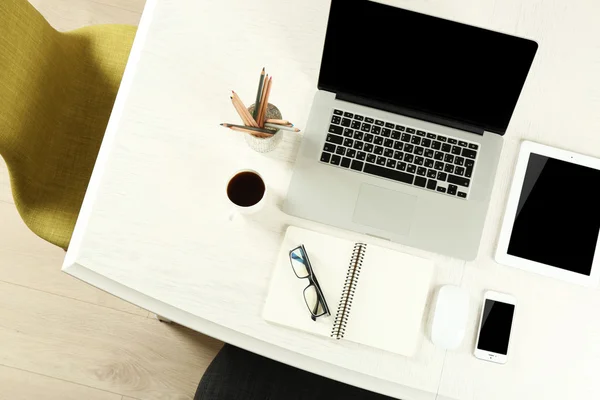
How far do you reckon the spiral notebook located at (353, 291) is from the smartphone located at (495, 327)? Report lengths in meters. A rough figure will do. From the spiral notebook located at (353, 291) to the smartphone located at (495, 327) it is 0.3m.
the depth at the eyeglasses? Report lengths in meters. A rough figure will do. From the lens, the eyeglasses is about 1.4m away.
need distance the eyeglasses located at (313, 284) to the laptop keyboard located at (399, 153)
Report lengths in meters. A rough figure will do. The straight-line distance between the eyeglasses located at (313, 284) and the laptop keyboard located at (399, 153) is 0.3m.
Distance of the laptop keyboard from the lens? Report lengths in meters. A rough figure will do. Measured from the camera, the laptop keyboard is 1.4m away.
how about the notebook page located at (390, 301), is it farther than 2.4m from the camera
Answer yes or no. No.
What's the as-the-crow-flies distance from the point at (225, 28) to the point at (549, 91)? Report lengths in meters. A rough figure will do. The Euclidean distance from the point at (225, 28) to the point at (549, 91) measures 0.6m.
